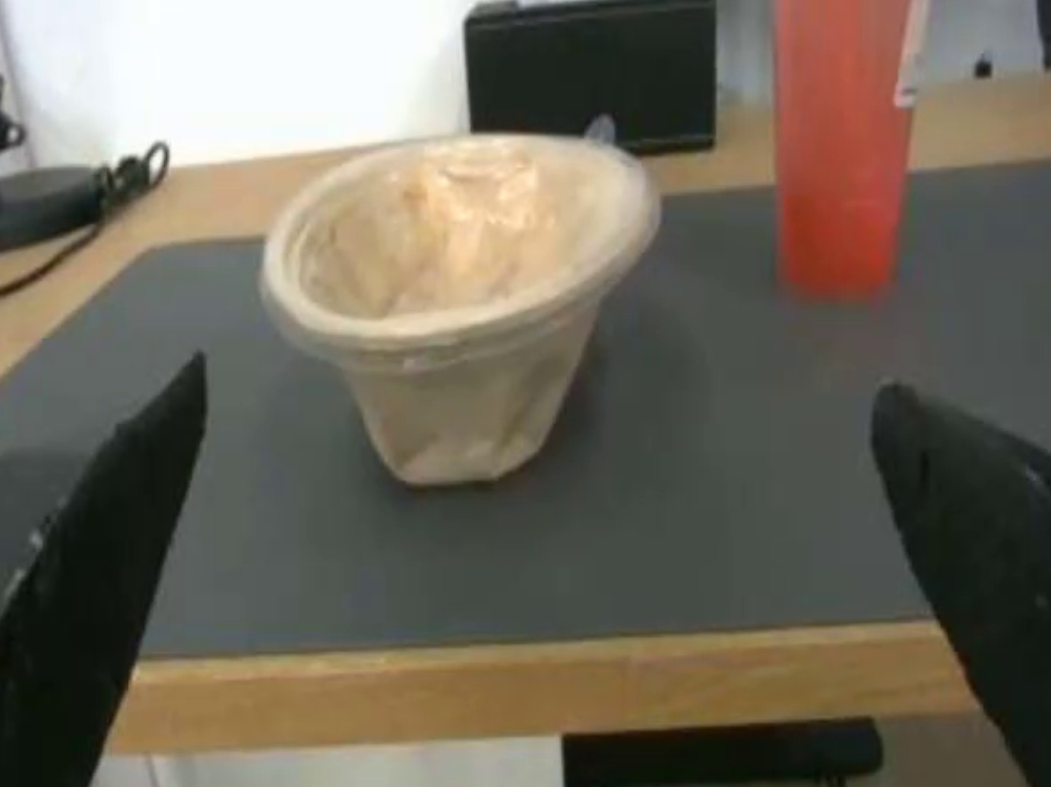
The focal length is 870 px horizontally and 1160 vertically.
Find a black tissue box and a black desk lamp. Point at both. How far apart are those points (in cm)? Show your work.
Black tissue box: at (551, 68), depth ≈ 69.6 cm
Black desk lamp: at (34, 207), depth ≈ 69.9 cm
Gap in the image plane ≈ 42.5 cm
Depth gap = 69.9 - 69.6 = 0.3 cm
Straight-line distance = sqrt(gap in the image plane^2 + depth gap^2) = sqrt(42.5^2 + 0.3^2) = 42.5 cm
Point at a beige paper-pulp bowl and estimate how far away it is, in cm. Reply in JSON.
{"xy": [449, 269], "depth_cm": 42.1}
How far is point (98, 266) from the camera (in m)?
0.63
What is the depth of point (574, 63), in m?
0.69
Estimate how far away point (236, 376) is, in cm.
44.1
